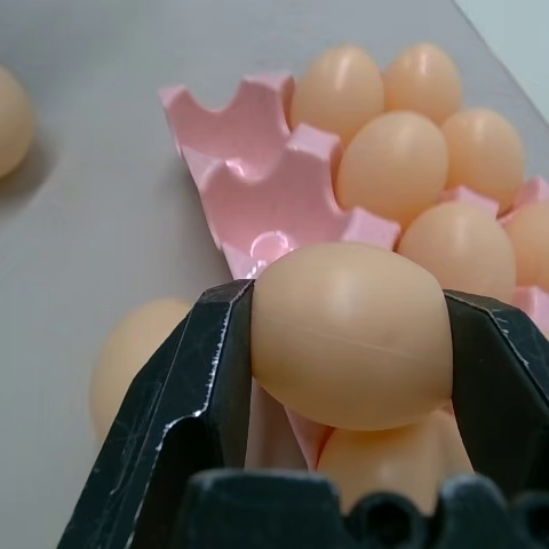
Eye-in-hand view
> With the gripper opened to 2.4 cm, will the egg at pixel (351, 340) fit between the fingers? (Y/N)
N
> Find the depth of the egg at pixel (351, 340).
3.2 in
